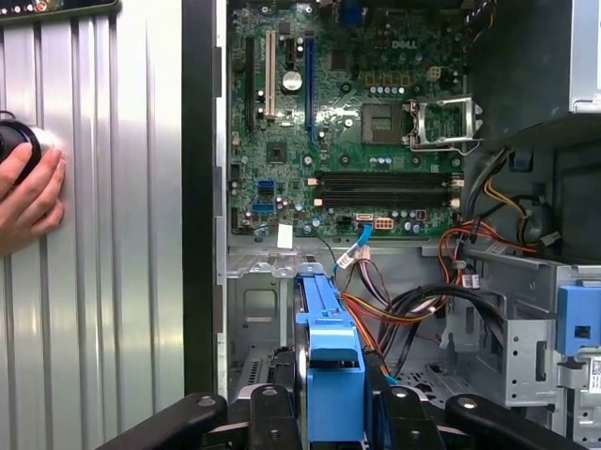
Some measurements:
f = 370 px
[request] Quick one: the point at (x=202, y=291) nearer the lens than the point at (x=134, y=202)?
1: Yes
2: No
[reply] 1: Yes
[request] I'd like to know the distance between the point at (x=134, y=202) and the point at (x=376, y=105).
1: 44 centimetres
2: 28 centimetres
[reply] 2: 28 centimetres
[request] What depth does the camera see the point at (x=103, y=252) at?
1: 41 centimetres
2: 77 centimetres
[reply] 1: 41 centimetres
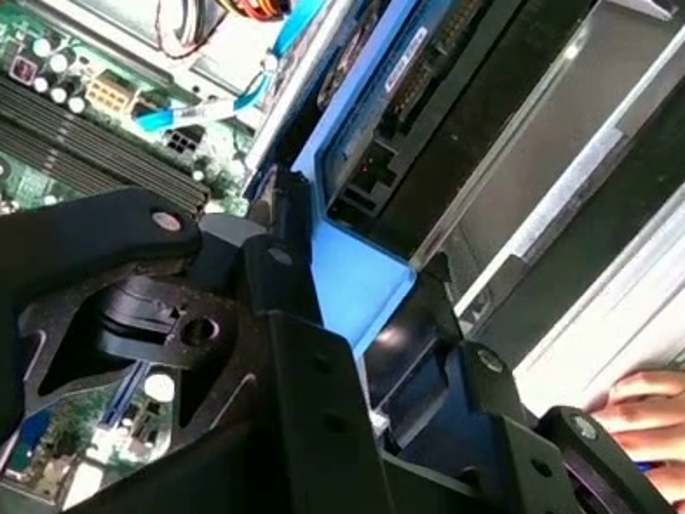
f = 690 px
[request] Quick one: the point at (x=302, y=500) nearer the lens than the point at (x=562, y=39)?
1: Yes
2: No
[reply] 1: Yes
[request] I'd like to know the distance between the point at (x=562, y=39) and the point at (x=278, y=135).
1: 10 centimetres
2: 7 centimetres
3: 14 centimetres
4: 5 centimetres
[reply] 1: 10 centimetres
[request] What depth does the camera see the point at (x=333, y=467) at?
1: 27 centimetres
2: 14 centimetres
3: 7 centimetres
4: 4 centimetres
[reply] 3: 7 centimetres
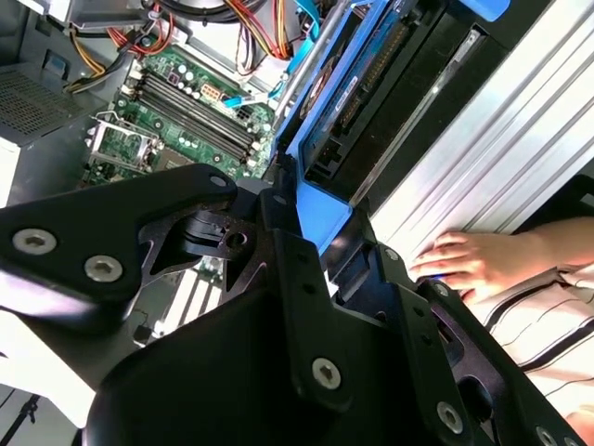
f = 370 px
[request] Quick one: the point at (x=191, y=121) nearer the lens than the point at (x=537, y=237)?
1: Yes
2: No
[reply] 1: Yes
[request] I'd like to know the distance between the point at (x=537, y=237) and the point at (x=235, y=73).
1: 45 centimetres
2: 93 centimetres
[reply] 1: 45 centimetres
[request] What depth does the camera see the point at (x=234, y=27) at?
1: 38 centimetres
2: 58 centimetres
[reply] 1: 38 centimetres
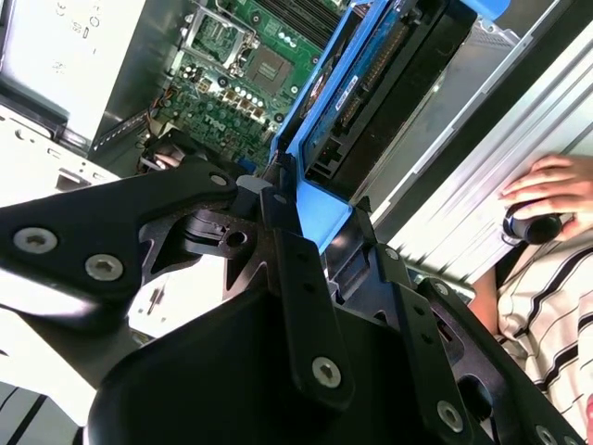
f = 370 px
[request] Quick one: the point at (x=256, y=40) nearer the lens than the point at (x=464, y=204)?
1: Yes
2: No
[reply] 1: Yes
[request] I'd like to know the distance between the point at (x=137, y=28) and the point at (x=105, y=271).
1: 13 centimetres
2: 7 centimetres
3: 26 centimetres
4: 3 centimetres
[reply] 3: 26 centimetres
[request] What depth does the camera see the point at (x=548, y=22) at?
1: 24 centimetres
2: 17 centimetres
[reply] 1: 24 centimetres
